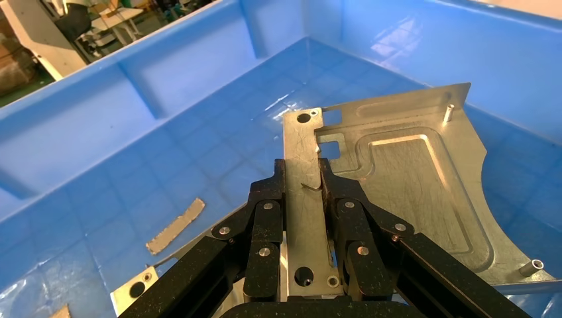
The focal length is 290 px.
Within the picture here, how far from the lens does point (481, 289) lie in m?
0.08

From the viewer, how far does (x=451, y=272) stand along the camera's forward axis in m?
0.09

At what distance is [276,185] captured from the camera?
0.453 feet
